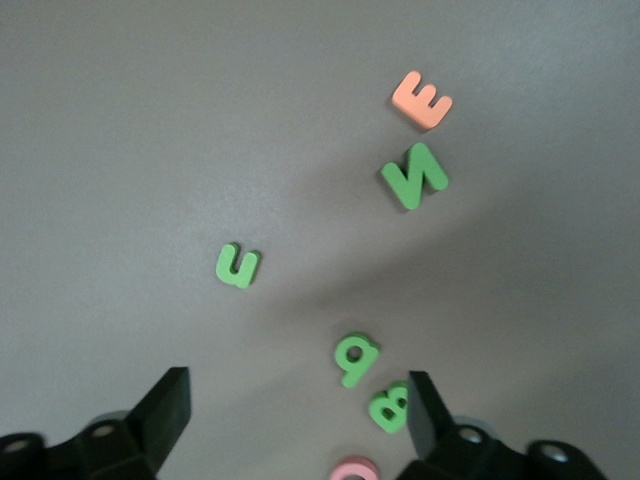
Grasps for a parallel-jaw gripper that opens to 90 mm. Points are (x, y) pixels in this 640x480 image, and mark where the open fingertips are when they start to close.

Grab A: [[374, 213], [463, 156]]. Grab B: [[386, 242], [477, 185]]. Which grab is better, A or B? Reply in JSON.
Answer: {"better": "A", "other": "misses"}

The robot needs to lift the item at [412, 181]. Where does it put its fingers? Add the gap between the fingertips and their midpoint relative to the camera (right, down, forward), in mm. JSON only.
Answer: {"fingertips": [[378, 202], [449, 151]], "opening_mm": 52, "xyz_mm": [55, -41, 236]}

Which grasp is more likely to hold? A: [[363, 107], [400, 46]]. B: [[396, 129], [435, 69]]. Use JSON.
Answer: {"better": "B", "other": "misses"}

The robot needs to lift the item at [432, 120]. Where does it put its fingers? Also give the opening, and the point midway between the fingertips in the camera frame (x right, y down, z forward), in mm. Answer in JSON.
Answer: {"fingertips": [[389, 79], [450, 127]], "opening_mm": 47, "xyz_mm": [58, -84, 231]}

